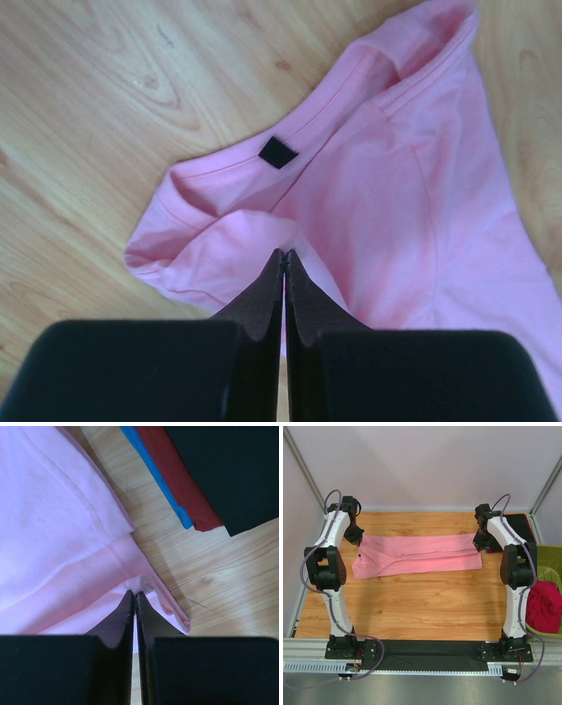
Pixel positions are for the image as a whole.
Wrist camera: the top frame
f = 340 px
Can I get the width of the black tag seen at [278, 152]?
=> 1.9cm wide.
